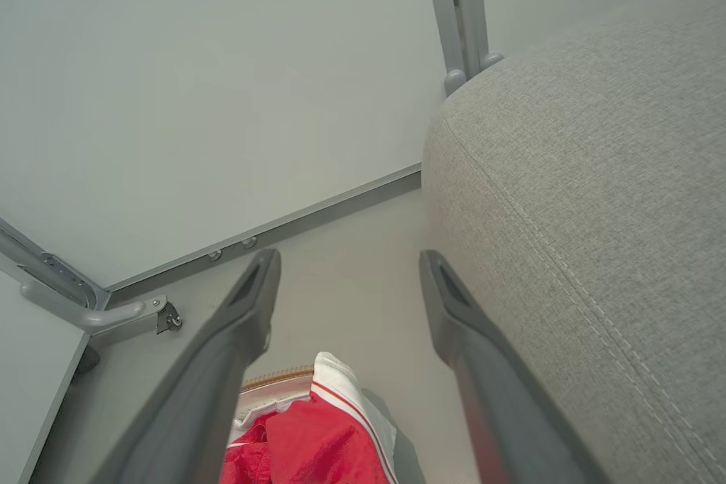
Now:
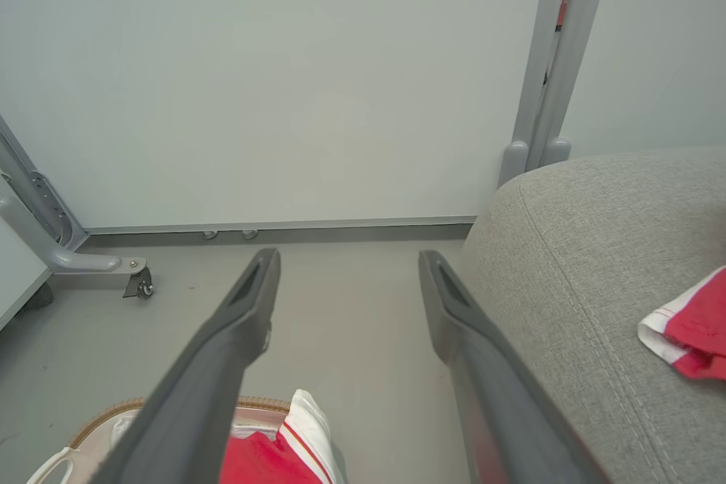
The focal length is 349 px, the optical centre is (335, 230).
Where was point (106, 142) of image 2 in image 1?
[93, 205]
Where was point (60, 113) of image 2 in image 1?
[45, 193]
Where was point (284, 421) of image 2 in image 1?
[312, 380]
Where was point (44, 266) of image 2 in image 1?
[80, 331]
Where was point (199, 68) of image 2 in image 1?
[146, 110]
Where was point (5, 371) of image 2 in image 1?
[80, 431]
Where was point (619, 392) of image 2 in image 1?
[539, 247]
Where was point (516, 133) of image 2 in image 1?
[448, 62]
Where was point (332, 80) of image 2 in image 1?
[265, 77]
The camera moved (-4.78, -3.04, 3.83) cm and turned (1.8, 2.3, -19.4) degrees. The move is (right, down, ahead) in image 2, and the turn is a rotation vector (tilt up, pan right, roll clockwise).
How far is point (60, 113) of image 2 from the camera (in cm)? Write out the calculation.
Match in image 1: (45, 193)
Lens distortion: small
Without the rotation = (45, 193) rotated by (-1.8, -2.3, 19.4) degrees = (51, 104)
Disparity in x = 51 - 60 = -9 px, too small to triangulate
Depth ≈ 62.8 cm
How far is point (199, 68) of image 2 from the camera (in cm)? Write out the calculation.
Match in image 1: (146, 110)
Lens distortion: small
Without the rotation = (146, 110) rotated by (-1.8, -2.3, 19.4) degrees = (180, 61)
Disparity in x = 180 - 199 = -19 px
Pixels from centre = 180 - 335 = -155 px
Depth = (focal length · move right - pixels from centre · move ahead) / disparity = (349 · (-4.78) - (-155) · 3.83) / (-19) = (-1668.22 - (-593.65)) / (-19) = -1074.57 / (-19) = 56.6 cm
